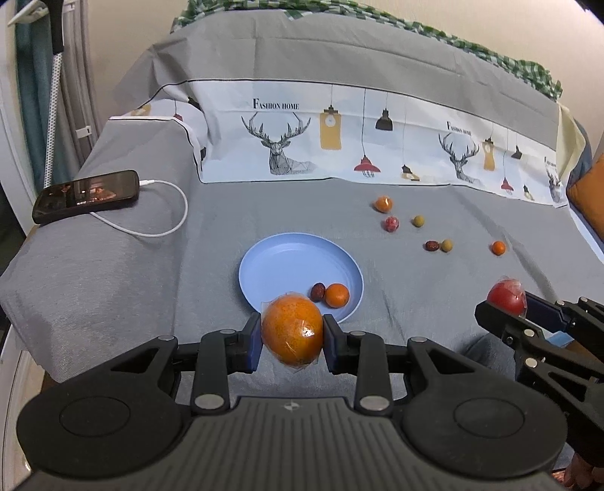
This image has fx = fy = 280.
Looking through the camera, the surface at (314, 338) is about 13.1 cm away.
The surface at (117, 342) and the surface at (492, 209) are 95.1 cm apart.
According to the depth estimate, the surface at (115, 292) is 26.0 cm from the camera.
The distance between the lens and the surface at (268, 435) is 5.0 cm.
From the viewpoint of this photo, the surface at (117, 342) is 24.2 cm away.
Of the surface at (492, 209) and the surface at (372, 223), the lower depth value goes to the surface at (372, 223).
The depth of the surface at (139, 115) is 57.4 cm.
